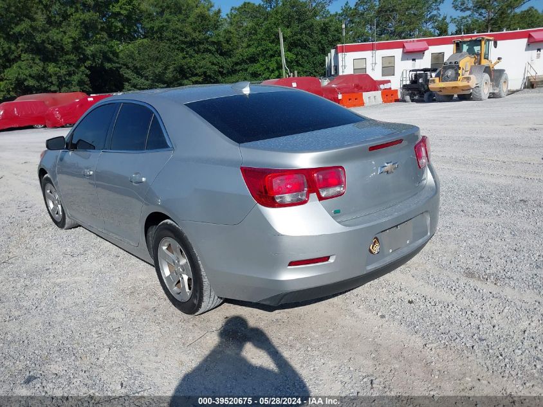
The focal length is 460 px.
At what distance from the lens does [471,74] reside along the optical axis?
2227 cm

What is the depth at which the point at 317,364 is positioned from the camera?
9.41 ft

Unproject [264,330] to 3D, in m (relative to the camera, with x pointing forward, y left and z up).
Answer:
(3.29, 0.05, -0.91)

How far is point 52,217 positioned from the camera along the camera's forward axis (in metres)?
6.09

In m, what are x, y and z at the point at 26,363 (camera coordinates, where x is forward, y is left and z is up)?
(3.10, 1.65, -1.08)

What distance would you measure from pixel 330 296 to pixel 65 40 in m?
43.5

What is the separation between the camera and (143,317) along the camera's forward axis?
3594mm

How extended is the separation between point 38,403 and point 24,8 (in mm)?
44773

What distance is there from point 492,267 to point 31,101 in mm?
26807

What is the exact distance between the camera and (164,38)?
163ft

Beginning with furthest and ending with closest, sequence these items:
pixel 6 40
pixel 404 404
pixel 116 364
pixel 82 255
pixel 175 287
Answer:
pixel 6 40, pixel 82 255, pixel 175 287, pixel 116 364, pixel 404 404

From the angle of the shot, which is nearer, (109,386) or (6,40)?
(109,386)

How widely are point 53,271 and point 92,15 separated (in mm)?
44985

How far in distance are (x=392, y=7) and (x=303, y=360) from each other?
76597mm

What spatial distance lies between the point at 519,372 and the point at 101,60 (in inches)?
1915

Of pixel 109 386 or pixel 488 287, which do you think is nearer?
pixel 109 386

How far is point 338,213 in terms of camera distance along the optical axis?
2842 mm

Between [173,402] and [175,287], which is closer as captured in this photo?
[173,402]

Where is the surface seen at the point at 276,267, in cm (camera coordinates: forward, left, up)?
(277, -3, -39)

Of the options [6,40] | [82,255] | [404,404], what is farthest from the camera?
[6,40]

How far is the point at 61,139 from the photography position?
5.23 m

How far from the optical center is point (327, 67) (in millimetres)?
41841

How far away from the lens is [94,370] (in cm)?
298
